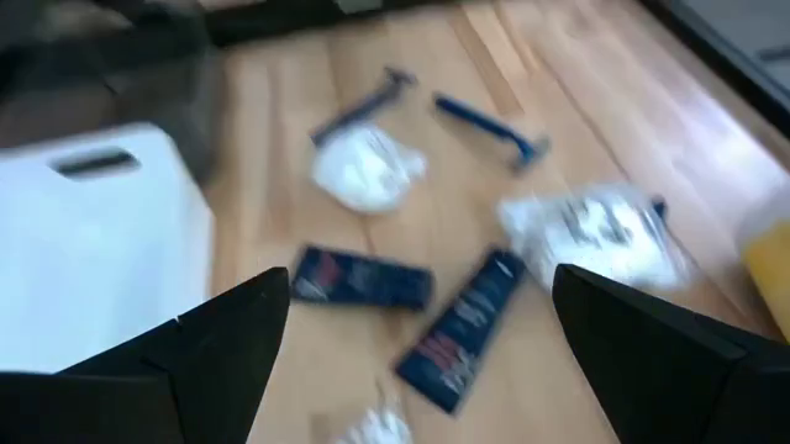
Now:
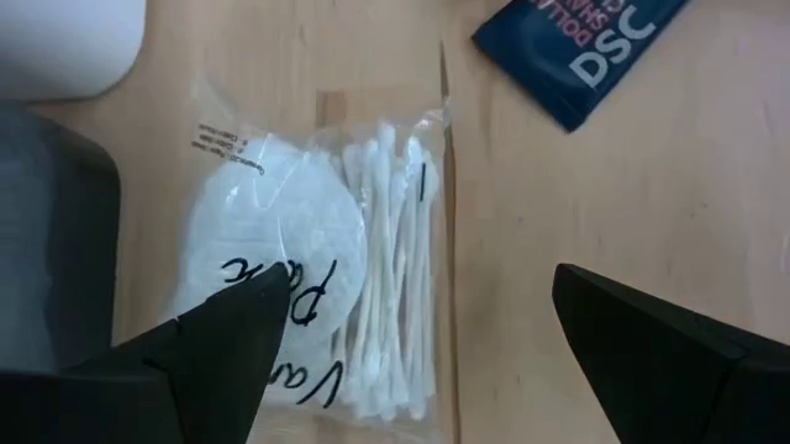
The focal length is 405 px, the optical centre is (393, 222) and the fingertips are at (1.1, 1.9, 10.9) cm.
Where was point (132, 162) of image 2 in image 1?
out of view
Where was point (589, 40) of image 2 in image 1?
[447, 364]
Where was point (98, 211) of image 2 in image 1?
out of view
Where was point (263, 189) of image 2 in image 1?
out of view
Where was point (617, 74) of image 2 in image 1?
[467, 382]
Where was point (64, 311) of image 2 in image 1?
out of view
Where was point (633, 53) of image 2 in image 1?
[470, 370]
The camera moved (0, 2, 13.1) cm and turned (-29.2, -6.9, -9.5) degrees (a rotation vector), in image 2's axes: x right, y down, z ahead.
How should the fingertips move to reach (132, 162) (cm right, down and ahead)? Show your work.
In image 1: out of view, so can't triangulate
Depth: about 14.9 cm
Right of the camera = (x - centre x) * depth / focal length = (132 - 393) * 14.9 / 405 = -9.6 cm
Down from the camera = (y - centre y) * depth / focal length = (162 - 222) * 14.9 / 405 = -2.2 cm
Offset = (right, down, depth) - fingertips = (-9.6, -2.2, 14.9) - (1.1, 1.9, 10.9) = (-10.7, -4.1, 4.0) cm
Between the fingers? no
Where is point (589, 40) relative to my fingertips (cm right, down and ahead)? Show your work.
In image 1: (447, 364)
Lens distortion: small
Without the rotation = (447, 364) rotated by (29.2, 6.9, 9.5) degrees = (488, 164)
Disparity in y = 164 - 40 = 124 px
Pixels from centre = 164 - 222 = -58 px
Depth = (focal length * move down - pixels from centre * move ahead) / disparity = (405 * 2 - (-58) * 13.1) / 124 = (810 - (-759.8)) / 124 = 1569.8 / 124 = 12.7 cm
Right of the camera = (x - centre x) * depth / focal length = (589 - 393) * 12.7 / 405 = 6.1 cm
Down from the camera = (y - centre y) * depth / focal length = (40 - 222) * 12.7 / 405 = -5.7 cm
Offset = (right, down, depth) - fingertips = (6.1, -5.7, 12.7) - (1.1, 1.9, 10.9) = (5.0, -7.6, 1.8) cm
Between the fingers? no
